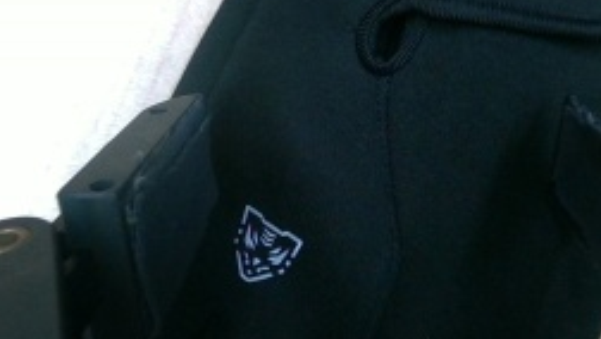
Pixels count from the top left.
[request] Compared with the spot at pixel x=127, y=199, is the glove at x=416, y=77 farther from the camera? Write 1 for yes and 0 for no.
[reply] 1
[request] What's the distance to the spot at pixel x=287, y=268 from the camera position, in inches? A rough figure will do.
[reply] It's 4 in away.
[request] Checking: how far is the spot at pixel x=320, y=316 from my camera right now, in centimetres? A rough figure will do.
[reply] 9 cm or so.
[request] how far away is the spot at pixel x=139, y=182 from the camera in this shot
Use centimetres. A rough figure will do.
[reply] It's roughly 7 cm from the lens.
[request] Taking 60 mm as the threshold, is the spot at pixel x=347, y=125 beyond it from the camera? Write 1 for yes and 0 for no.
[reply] 1
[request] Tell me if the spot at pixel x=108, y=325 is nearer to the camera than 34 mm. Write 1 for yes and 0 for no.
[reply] 0
